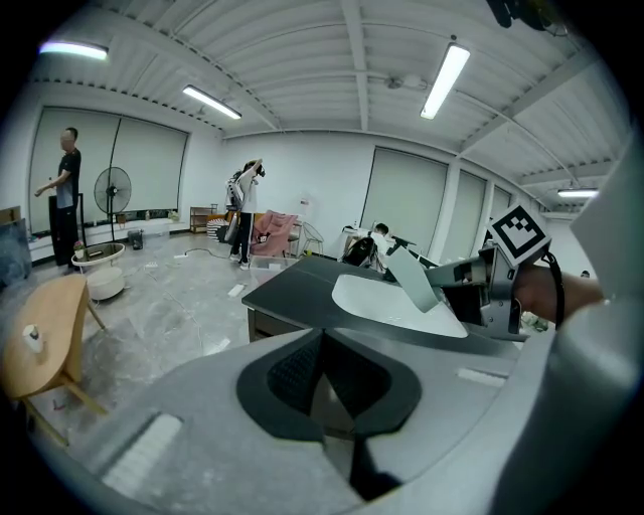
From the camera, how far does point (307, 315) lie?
0.320m

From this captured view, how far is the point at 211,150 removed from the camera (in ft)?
10.005

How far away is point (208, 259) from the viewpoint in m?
2.097

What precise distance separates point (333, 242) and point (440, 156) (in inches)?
115.55

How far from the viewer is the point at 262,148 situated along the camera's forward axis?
3074 millimetres

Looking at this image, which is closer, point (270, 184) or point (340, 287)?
point (340, 287)

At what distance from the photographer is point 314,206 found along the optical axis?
3088 mm

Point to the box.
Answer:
(415,282)

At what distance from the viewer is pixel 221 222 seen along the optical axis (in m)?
3.184

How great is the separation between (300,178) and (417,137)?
2.497 m

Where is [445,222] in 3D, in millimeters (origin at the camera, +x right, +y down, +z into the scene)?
(2491, -674, 2533)

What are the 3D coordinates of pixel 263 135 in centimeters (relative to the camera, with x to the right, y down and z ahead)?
(-143.4, -296.9, 300.4)

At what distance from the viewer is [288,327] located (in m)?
0.298

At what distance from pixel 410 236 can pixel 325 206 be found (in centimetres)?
187.7

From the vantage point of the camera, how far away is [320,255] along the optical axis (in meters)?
3.255

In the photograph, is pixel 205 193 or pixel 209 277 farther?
pixel 205 193

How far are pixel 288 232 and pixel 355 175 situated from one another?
1.817 metres

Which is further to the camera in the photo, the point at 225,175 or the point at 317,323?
the point at 225,175
